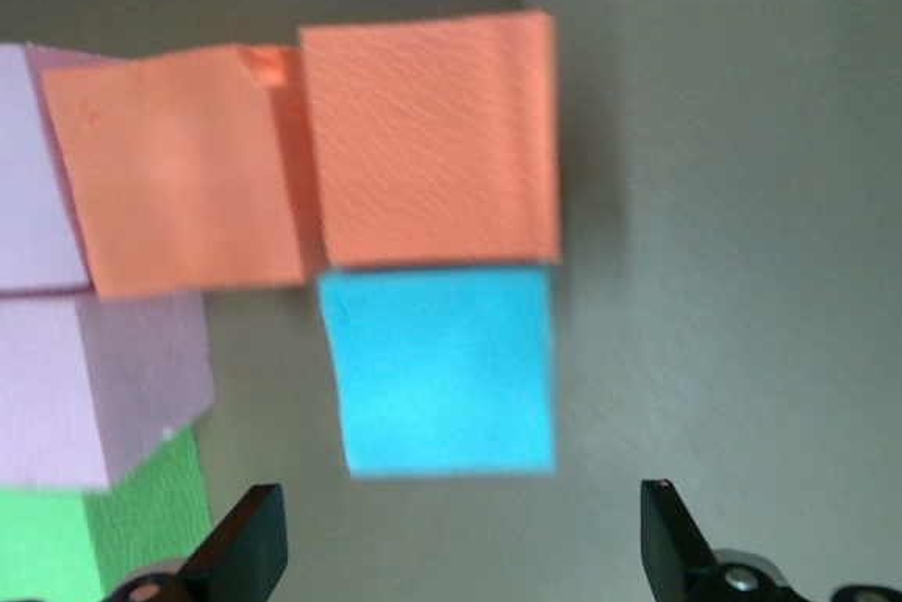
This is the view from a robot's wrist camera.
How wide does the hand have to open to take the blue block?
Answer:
5.8 cm or so.
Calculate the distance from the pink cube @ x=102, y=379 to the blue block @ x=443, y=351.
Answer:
Just about 10.2 cm.
